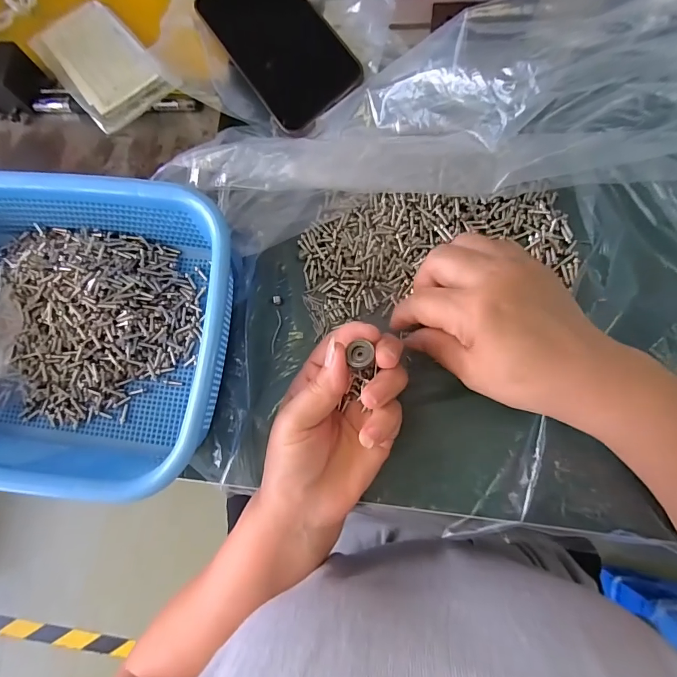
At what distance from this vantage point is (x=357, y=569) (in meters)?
0.276

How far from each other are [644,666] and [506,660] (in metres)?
0.061

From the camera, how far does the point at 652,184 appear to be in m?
0.300

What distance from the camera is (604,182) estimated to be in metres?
0.308

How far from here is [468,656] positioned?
0.630 feet

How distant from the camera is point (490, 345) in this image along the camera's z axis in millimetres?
233

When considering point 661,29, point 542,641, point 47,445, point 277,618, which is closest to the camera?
point 542,641

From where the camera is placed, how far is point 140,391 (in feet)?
1.072

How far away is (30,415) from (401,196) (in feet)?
1.139

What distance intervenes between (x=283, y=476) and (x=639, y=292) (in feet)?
0.933

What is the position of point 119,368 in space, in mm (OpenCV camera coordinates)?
(-173, 24, 322)

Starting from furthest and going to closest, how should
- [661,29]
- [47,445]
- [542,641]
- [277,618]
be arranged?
[47,445], [661,29], [277,618], [542,641]

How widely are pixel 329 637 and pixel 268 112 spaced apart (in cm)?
36.6

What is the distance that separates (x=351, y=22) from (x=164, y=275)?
250 mm

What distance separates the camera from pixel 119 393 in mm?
326

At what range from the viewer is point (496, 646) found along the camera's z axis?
0.194 metres

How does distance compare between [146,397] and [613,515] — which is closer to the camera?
[613,515]

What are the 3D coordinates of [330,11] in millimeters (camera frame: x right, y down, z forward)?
(-7, -268, 341)

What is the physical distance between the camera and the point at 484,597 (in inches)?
8.91

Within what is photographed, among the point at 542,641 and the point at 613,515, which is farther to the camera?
the point at 613,515

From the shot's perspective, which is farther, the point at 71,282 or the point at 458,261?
the point at 71,282

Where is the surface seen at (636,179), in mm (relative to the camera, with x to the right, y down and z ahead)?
(211, -113, 302)

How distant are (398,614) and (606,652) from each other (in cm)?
9.4
